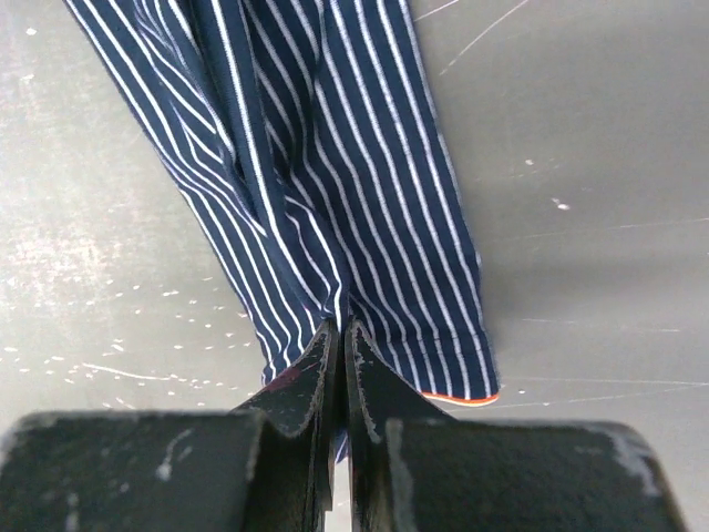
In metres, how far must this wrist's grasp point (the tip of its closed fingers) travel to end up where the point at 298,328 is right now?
0.030

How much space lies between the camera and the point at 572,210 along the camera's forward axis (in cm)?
15.0

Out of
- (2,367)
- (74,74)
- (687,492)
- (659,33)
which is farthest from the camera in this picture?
(2,367)

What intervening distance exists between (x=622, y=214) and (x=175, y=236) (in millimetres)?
168

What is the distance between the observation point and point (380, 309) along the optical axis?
16.8 centimetres

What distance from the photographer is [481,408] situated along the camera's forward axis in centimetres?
18.9

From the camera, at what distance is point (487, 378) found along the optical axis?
0.171 metres

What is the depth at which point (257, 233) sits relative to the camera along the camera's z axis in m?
0.158

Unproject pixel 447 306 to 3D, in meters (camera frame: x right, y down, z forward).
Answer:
(0.035, 0.014, 0.165)

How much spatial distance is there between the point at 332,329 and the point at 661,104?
4.83 inches

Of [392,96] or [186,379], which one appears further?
[186,379]

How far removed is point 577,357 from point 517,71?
0.110 m

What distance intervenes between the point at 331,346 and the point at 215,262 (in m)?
0.086

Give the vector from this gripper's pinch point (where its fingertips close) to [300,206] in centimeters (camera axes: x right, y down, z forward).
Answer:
(-1.5, -4.2, 0.1)

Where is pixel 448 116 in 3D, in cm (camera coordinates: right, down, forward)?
(3.1, -5.1, 14.4)

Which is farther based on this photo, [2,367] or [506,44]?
[2,367]

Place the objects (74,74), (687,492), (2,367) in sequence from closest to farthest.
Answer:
1. (74,74)
2. (687,492)
3. (2,367)

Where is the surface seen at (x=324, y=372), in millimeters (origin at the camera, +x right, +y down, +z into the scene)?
(-7, 23, 96)

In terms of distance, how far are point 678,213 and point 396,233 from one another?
0.313 feet

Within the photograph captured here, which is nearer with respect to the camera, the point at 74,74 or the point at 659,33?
the point at 659,33

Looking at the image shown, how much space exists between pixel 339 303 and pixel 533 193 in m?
0.078

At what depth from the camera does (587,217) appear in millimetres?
150

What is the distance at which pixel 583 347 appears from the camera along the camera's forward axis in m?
0.170

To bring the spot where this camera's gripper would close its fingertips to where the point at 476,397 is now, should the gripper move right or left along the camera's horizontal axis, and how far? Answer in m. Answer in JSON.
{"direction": "right", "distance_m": 0.052}

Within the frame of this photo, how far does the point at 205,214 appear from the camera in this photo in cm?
16.6

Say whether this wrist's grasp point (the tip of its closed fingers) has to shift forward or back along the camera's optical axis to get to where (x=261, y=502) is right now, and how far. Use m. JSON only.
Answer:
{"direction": "back", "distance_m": 0.116}

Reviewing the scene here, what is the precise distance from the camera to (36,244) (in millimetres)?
190
